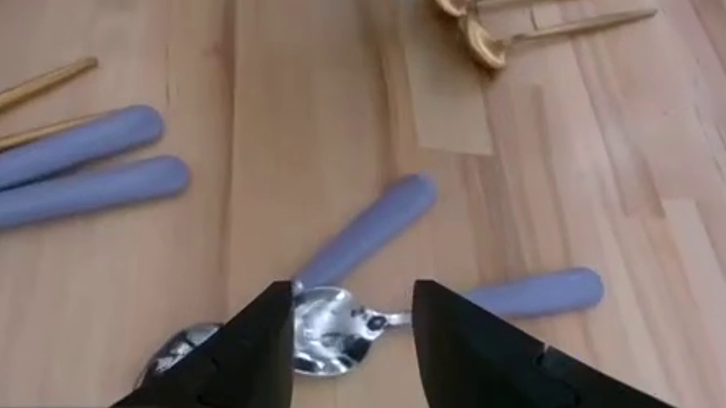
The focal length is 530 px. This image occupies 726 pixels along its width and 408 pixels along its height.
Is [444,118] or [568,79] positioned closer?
[444,118]

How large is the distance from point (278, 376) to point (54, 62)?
0.733 ft

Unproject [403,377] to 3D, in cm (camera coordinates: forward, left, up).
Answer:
(21.6, -1.6, -7.1)

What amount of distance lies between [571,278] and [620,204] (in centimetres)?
6.3

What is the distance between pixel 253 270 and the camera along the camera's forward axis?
217mm

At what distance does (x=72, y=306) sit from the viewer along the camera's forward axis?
0.190m

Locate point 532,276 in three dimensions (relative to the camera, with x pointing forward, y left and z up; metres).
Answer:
(0.251, -0.077, -0.034)

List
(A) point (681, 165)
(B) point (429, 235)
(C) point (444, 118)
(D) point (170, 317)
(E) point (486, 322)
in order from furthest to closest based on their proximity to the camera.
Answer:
(A) point (681, 165) > (C) point (444, 118) > (B) point (429, 235) > (D) point (170, 317) > (E) point (486, 322)

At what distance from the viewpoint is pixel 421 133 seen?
0.900ft

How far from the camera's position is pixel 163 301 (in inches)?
7.90

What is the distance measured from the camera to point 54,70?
0.229 m

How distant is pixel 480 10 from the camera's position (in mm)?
330

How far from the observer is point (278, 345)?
0.076 meters

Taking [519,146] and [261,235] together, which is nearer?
[261,235]

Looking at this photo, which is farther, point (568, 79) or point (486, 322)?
point (568, 79)

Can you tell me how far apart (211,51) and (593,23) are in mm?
242

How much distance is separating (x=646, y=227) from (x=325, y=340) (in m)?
0.188

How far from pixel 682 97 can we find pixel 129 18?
329 mm

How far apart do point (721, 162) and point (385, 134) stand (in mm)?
208

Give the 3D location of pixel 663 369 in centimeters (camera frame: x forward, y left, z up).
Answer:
(25.3, -13.7, -7.6)

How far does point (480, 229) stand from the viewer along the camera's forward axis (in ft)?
0.849

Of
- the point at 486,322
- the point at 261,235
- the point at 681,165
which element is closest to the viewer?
the point at 486,322

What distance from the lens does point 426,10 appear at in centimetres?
31.7
